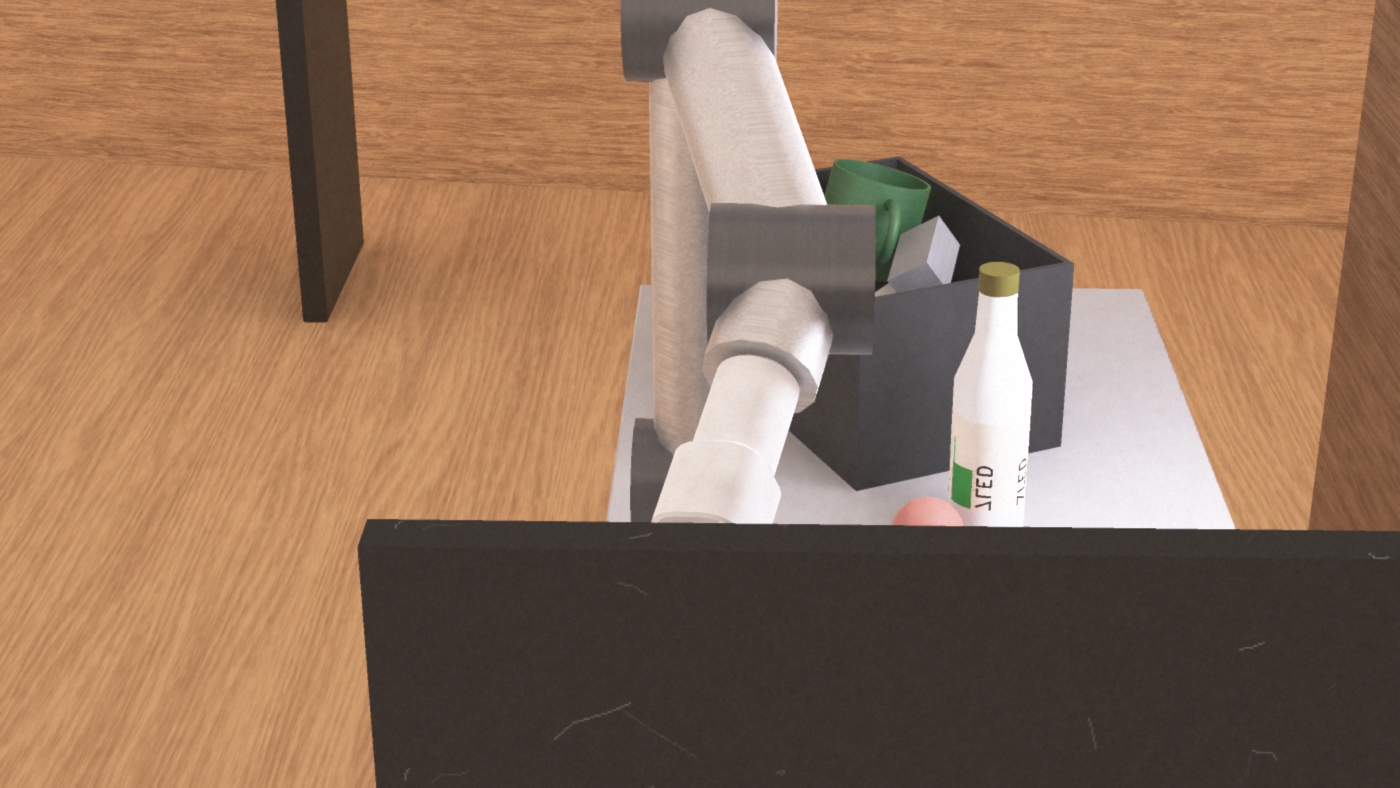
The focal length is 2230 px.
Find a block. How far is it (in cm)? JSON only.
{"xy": [924, 257], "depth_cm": 188.3}
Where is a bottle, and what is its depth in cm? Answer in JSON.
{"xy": [991, 410], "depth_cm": 170.2}
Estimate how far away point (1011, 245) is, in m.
1.94
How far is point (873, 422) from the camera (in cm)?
183.7
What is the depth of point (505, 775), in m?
0.80
